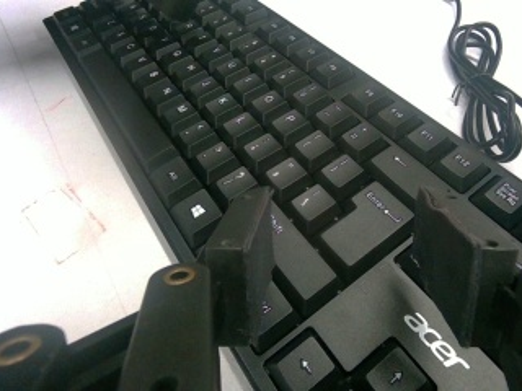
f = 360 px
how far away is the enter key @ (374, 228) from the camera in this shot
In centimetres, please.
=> roughly 13.2 centimetres
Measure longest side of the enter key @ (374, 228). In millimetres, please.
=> roughly 34 millimetres
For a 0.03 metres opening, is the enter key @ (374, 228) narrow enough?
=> yes
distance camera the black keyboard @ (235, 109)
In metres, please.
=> roughly 0.176 metres
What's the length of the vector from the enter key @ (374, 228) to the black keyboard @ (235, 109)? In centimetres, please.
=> roughly 9.3 centimetres
